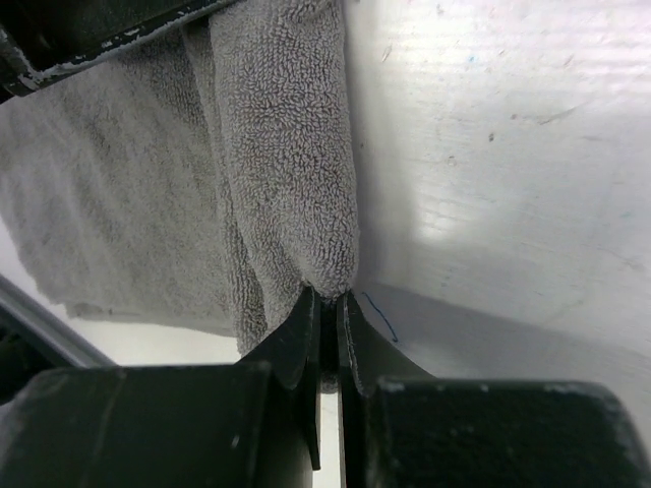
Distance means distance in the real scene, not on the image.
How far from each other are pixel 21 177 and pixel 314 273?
291 mm

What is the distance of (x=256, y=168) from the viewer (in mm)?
141

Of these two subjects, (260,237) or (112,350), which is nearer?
(260,237)

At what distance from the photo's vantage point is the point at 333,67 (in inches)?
5.23

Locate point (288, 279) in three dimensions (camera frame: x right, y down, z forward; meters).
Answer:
(-0.016, 0.010, 0.145)

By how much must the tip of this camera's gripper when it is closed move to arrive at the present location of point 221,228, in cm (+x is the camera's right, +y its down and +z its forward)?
(-4.7, -2.7, 2.3)

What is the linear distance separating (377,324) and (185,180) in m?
0.115

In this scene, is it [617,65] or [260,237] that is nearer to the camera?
[617,65]

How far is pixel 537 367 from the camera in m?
0.130

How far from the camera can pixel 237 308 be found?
0.168 metres

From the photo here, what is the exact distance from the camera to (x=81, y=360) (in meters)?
0.363

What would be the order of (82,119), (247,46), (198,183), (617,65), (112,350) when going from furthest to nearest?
(112,350), (82,119), (198,183), (247,46), (617,65)

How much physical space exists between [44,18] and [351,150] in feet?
0.310

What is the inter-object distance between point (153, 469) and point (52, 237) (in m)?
0.338

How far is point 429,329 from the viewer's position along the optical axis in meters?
0.149

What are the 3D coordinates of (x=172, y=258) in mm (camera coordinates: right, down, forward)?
(-88, 5, 218)

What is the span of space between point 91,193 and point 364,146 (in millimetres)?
193

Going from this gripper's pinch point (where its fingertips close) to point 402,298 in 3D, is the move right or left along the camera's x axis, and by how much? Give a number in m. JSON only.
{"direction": "right", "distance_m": 0.028}

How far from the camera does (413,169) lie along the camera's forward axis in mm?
138

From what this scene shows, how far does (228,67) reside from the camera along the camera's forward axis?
0.139 m

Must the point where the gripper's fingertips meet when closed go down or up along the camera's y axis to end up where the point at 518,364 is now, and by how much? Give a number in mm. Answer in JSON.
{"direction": "down", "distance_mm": 20}

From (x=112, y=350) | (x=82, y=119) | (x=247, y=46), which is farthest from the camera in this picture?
(x=112, y=350)

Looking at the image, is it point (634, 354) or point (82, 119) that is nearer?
point (634, 354)

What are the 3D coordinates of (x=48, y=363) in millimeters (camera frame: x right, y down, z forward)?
(-294, 116, 406)

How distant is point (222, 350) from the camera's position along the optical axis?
23.3 centimetres

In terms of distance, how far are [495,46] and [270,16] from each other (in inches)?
2.81

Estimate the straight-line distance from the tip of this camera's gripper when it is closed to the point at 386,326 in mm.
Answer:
28
